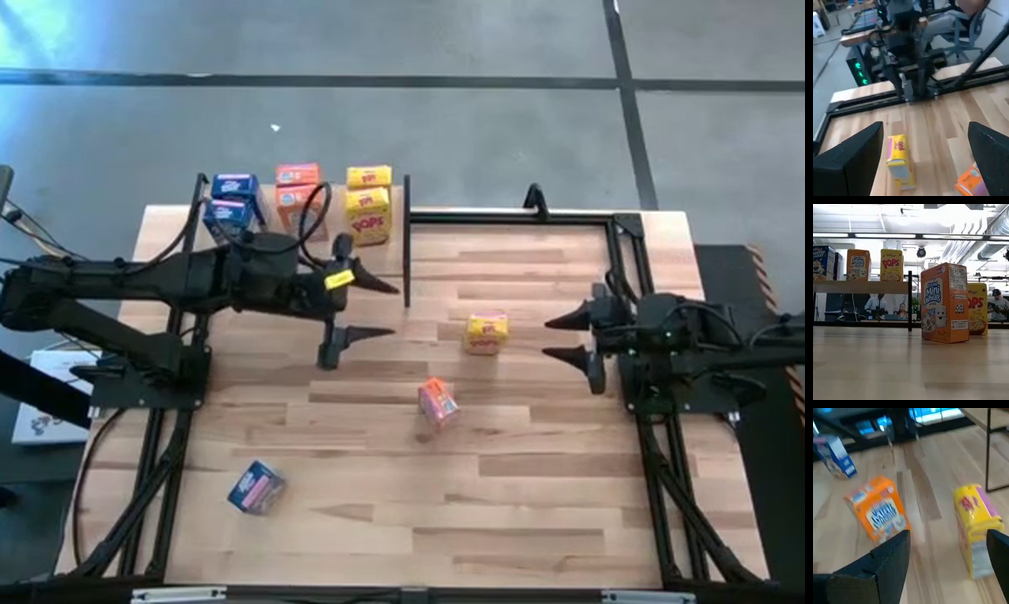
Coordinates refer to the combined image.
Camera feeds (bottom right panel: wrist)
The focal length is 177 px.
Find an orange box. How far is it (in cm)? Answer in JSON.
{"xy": [879, 514], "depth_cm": 28.4}
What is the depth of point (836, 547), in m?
0.357
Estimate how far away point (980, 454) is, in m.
0.541
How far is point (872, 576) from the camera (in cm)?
5.7
